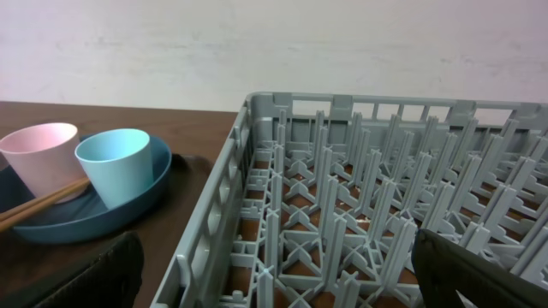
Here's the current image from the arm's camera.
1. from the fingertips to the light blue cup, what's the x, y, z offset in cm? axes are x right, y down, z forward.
(-19.6, -4.3, 23.6)
